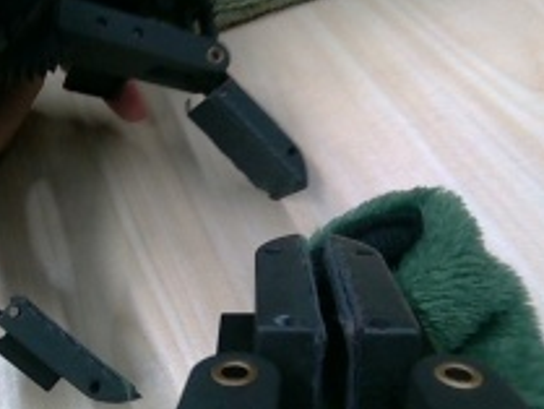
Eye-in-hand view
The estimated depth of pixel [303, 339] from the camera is 7.3 centimeters.
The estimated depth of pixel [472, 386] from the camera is 6.6 centimeters.
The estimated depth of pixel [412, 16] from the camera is 24.2 centimeters.
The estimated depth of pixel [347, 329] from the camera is 7.7 centimeters.
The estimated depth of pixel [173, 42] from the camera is 16.5 centimeters.
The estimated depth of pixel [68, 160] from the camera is 22.0 centimeters.
